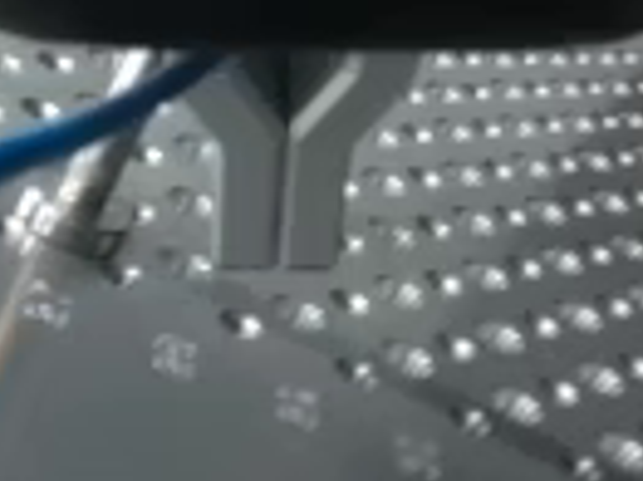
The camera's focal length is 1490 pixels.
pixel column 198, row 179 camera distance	26.3 cm
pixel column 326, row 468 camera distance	21.4 cm
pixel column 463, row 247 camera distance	29.4 cm
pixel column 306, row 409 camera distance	22.3 cm
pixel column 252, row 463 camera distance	20.6 cm
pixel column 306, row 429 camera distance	21.9 cm
